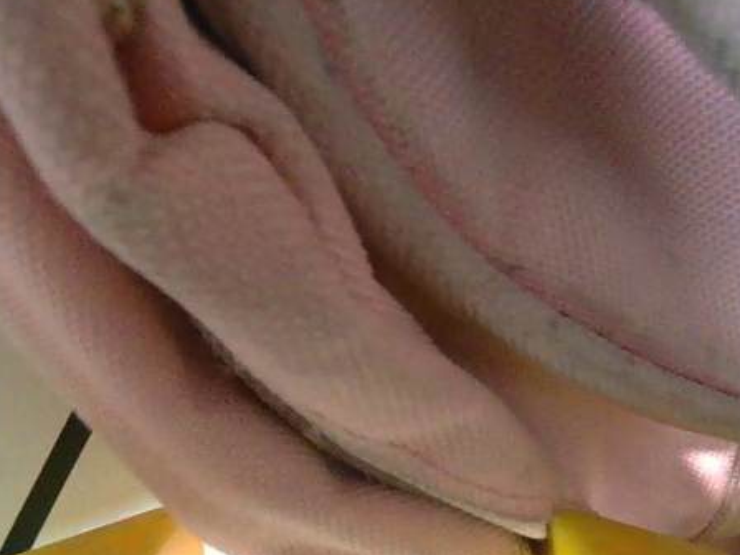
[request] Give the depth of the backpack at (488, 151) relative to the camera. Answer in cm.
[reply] 7.5 centimeters
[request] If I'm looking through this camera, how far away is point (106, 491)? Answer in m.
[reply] 0.093 meters
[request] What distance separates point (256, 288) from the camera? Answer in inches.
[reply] 2.6 inches
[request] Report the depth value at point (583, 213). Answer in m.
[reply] 0.078 meters
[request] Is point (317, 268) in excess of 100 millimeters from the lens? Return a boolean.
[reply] false
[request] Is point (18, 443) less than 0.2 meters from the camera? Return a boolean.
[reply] true
